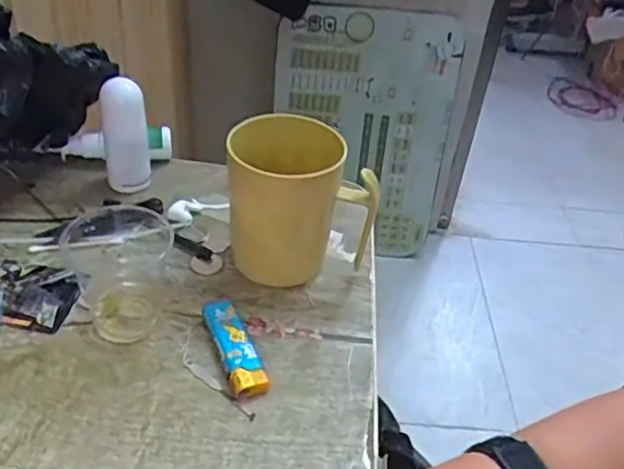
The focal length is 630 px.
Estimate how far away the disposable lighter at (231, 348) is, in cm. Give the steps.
Endpoints: (217, 300), (254, 396)
Physical size ≈ 7.0 cm
Size in pixels = √((254 - 217)² + (396 - 300)²) = 103 px
Distance = focal length × physical size / size in pixels = 630 × 7.0 / 103 = 42.8 cm
